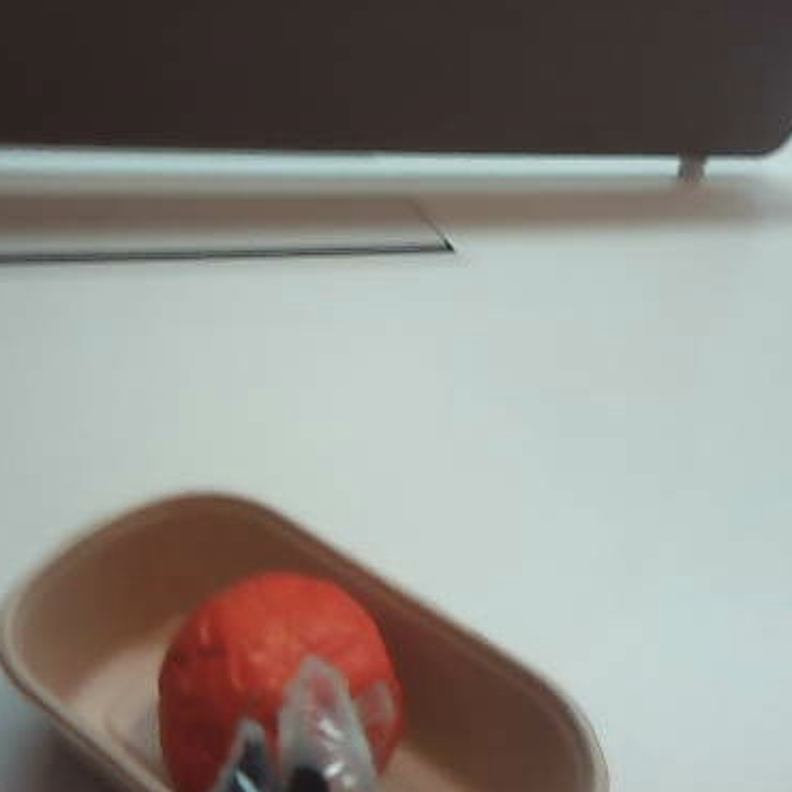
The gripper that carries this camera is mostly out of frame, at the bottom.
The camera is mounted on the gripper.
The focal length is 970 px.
estimated depth of the lunchbox near [495, 778]	12 inches
the lunchbox near [495, 778] offset from gripper (L/R)	2 inches right
